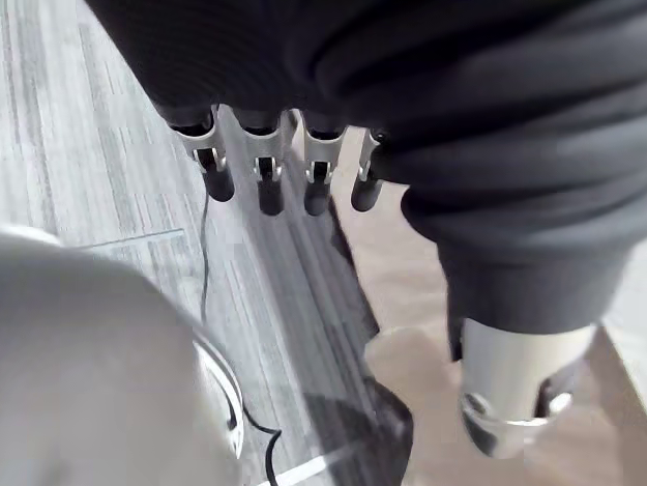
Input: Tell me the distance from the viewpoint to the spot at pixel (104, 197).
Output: About 23.7 in from the camera.
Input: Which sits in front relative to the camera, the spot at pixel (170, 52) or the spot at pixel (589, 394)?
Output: The spot at pixel (170, 52), I think.
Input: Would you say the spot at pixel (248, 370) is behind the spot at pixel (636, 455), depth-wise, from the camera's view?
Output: Yes.
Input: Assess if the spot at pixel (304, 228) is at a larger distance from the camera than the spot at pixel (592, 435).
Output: Yes.
